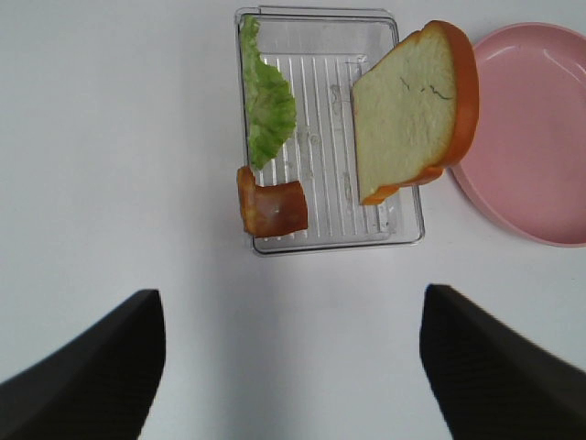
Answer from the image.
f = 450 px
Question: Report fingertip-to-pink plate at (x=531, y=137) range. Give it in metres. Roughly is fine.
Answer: Approximately 0.40 m

